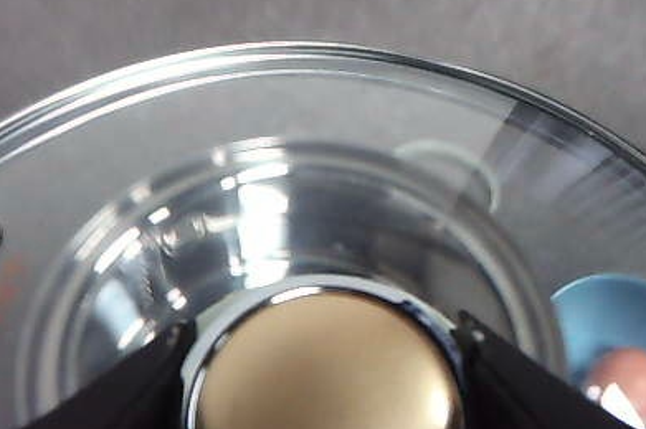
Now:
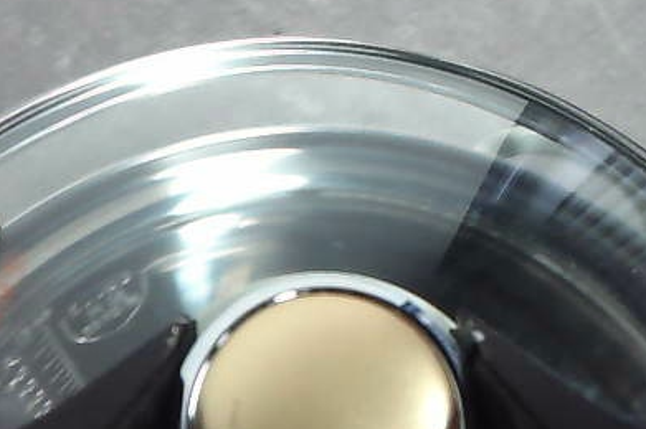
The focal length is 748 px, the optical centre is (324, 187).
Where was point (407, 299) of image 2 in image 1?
moved
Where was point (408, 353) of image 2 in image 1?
moved
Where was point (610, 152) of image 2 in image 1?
moved
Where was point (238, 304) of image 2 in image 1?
moved
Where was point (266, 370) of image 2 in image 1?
moved
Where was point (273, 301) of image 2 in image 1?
moved
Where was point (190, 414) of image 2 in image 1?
moved
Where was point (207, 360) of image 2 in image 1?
moved
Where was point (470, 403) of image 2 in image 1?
on the gripper
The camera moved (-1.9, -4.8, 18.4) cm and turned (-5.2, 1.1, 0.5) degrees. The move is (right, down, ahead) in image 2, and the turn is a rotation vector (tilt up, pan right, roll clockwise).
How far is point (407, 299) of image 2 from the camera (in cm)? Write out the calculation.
Match in image 1: it moved, so can't triangulate
Estimated depth ~ 11.3 cm
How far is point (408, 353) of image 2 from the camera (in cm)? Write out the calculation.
Match in image 1: it moved, so can't triangulate
Estimated depth ~ 10.7 cm
